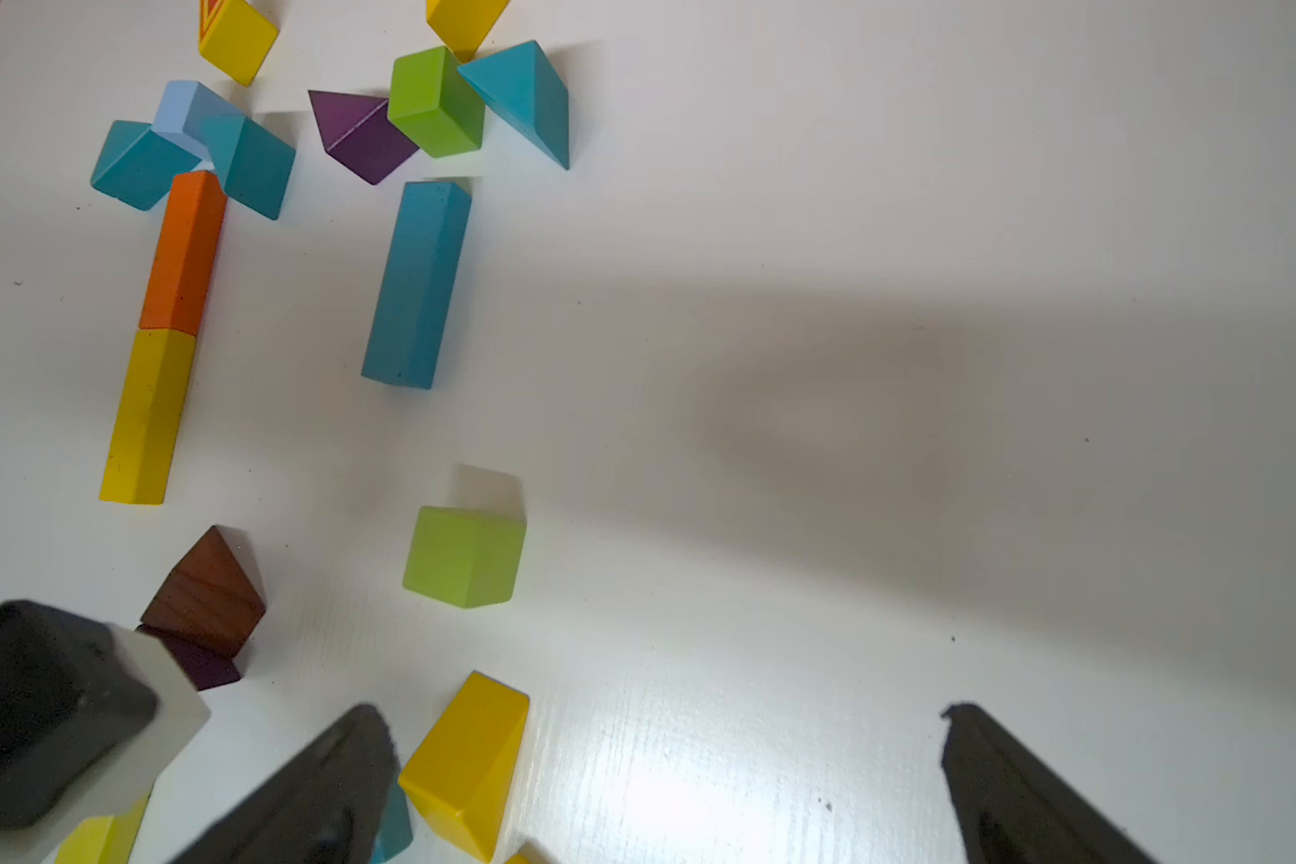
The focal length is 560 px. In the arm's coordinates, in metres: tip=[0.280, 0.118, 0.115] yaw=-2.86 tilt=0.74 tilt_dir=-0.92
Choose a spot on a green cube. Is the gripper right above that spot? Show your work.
Green cube: at (467, 544)
Spot straight below the gripper: (750, 650)
Offset right in the picture: about -0.097 m
Offset up in the picture: about 0.033 m
Picture right, in the arm's axes = (cos(yaw), sin(yaw)) = (cos(-2.86), sin(-2.86)) = (-0.961, -0.278)
Picture up, in the arm's axes = (-sin(yaw), cos(yaw)) = (0.278, -0.961)
Move = offset right * picture right + offset up * picture up = -0.097 * (-0.961, -0.278) + 0.033 * (0.278, -0.961) = (0.102, -0.005) m
New position = tip + move = (0.280, 0.118) + (0.102, -0.005) = (0.382, 0.113) m
Length of the move = sqrt(0.102^2 + (-0.005)^2) = 0.102 m
Lined up (within 0.02 m)? 0.102 >= 0.02, so no
